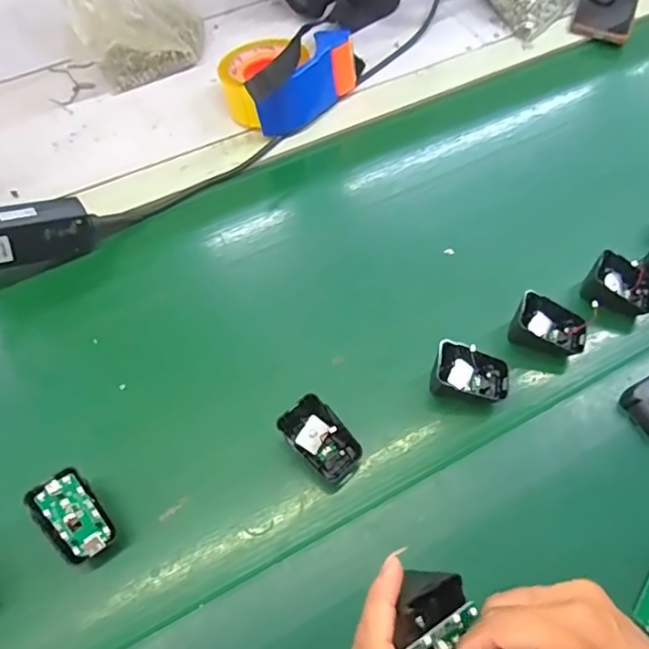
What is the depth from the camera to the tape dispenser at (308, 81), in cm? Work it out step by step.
Opposite edges: (223, 99), (357, 69)
Physical size across the line of sight ~ 15.9 cm
Size in pixels = sqrt((357 - 223)**2 + (99 - 69)**2) = 137 px
Focal length ~ 550 px
Distance = focal length * physical size / size in pixels = 550 * 15.9 / 137 = 63.8 cm
